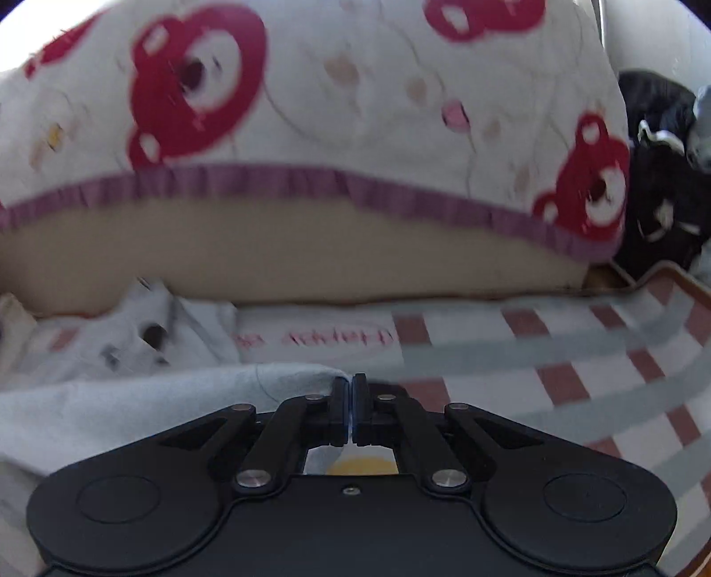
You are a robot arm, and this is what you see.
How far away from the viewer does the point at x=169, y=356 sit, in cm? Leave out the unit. 41.3
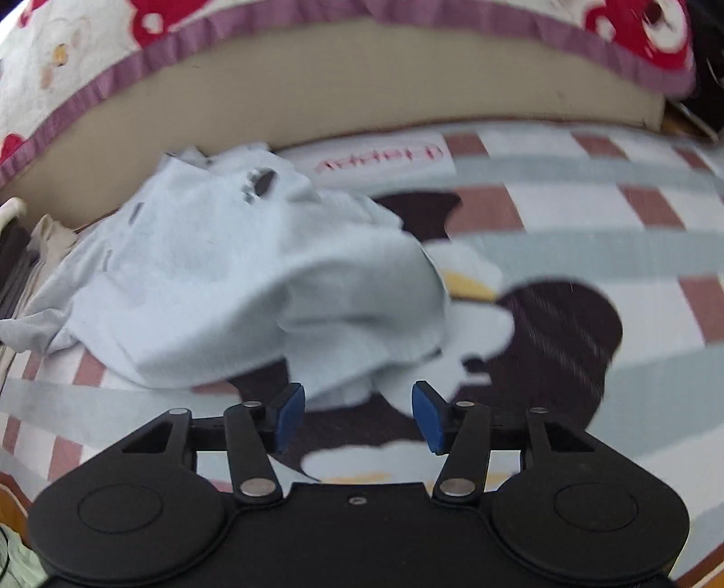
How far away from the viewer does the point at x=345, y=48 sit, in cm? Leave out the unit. 32.7
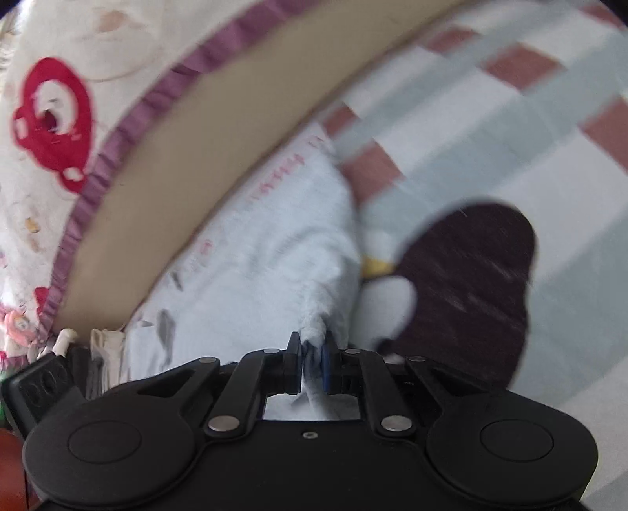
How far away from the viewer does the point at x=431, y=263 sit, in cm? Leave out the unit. 16.0
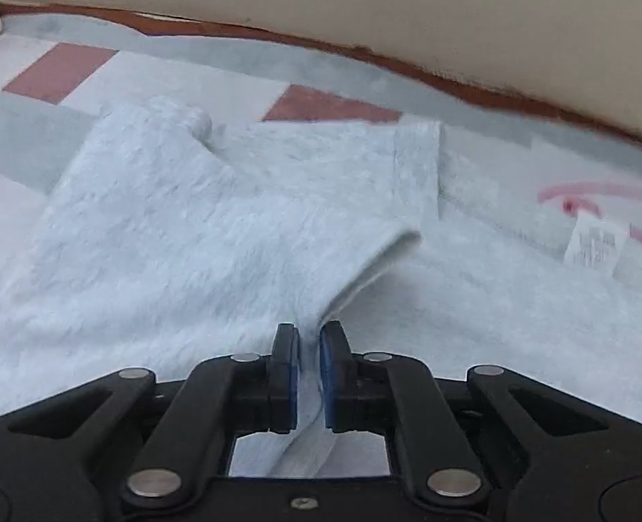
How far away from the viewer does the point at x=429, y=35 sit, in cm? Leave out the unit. 26.5
